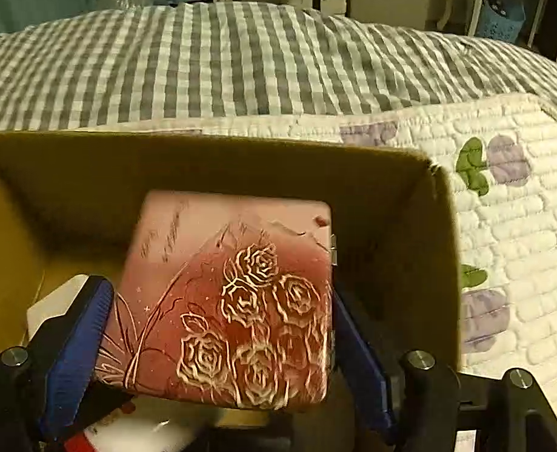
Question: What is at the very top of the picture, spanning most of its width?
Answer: It is a grey and white checkered cloth.

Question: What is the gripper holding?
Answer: A red and pink box with rose designs.

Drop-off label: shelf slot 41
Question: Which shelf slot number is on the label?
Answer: Slot 41.

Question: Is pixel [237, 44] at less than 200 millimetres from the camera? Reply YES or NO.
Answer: NO.

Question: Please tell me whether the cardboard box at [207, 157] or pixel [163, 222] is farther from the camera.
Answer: The cardboard box at [207, 157].

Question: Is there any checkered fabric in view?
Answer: Yes, there is.

